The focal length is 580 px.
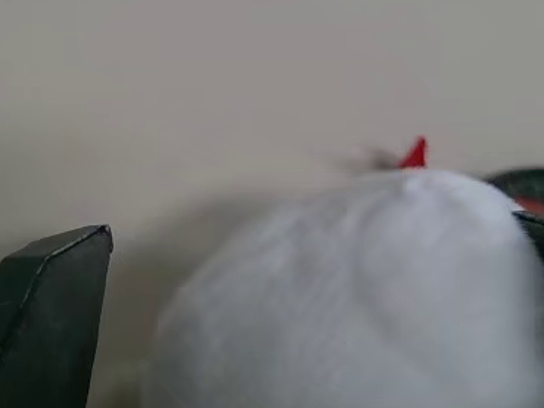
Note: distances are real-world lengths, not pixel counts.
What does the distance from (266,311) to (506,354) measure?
0.108 feet

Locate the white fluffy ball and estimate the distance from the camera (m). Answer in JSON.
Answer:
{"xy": [385, 360], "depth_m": 0.076}

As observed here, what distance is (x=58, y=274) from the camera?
78mm

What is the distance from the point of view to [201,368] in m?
0.08

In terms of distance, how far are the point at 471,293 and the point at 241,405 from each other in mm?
36

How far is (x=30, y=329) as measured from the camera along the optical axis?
6.8cm

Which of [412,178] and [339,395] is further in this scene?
[412,178]

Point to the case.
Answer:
(416, 153)

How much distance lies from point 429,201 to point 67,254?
5.6 cm

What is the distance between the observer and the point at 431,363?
0.253 ft

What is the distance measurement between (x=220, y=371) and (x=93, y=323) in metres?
0.02

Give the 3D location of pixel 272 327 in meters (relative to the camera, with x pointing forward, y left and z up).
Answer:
(0.080, 0.000, -0.017)

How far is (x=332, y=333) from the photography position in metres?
0.08

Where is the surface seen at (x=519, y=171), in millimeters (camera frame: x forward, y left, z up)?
(239, -101, 14)

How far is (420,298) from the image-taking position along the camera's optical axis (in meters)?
0.08

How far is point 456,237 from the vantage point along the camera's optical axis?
90mm

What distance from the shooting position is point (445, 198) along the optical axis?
0.313ft
